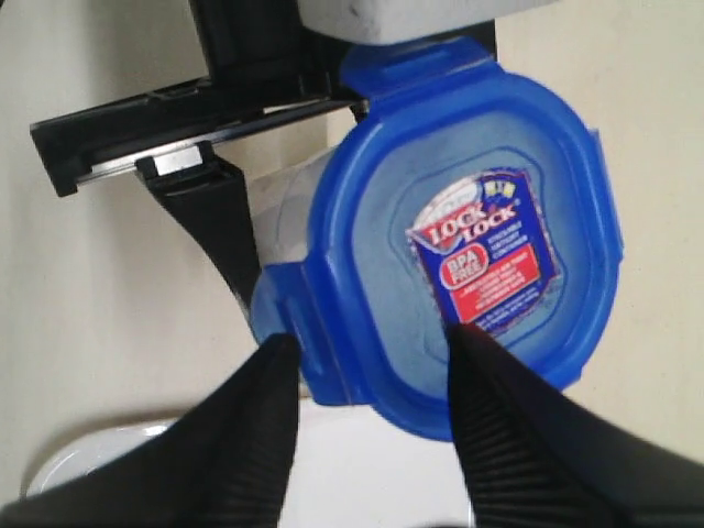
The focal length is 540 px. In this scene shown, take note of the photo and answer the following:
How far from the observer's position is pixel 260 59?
14.3 centimetres

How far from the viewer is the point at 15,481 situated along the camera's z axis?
0.231 metres

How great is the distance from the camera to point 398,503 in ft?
1.058

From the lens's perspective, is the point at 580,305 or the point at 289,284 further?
the point at 580,305

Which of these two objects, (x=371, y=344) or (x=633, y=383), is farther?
(x=633, y=383)

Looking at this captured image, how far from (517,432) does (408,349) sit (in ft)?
0.161

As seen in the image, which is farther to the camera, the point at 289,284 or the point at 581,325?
the point at 581,325

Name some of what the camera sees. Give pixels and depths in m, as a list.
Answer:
- blue lid [474,242]: 0.131 m
- tray [363,462]: 0.311 m

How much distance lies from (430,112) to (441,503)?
0.292m

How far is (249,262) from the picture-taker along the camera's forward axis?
154 mm

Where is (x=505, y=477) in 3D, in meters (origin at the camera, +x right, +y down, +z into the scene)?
(0.023, 0.035, 0.081)

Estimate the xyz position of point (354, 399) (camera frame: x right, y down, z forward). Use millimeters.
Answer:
(1, 35, 119)

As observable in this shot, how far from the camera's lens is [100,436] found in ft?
0.803

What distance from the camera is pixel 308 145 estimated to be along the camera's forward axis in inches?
11.52

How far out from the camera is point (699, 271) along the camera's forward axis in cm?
47.7

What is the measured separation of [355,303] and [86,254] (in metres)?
0.174

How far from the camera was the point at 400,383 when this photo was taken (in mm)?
122

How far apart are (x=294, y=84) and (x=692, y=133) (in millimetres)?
448
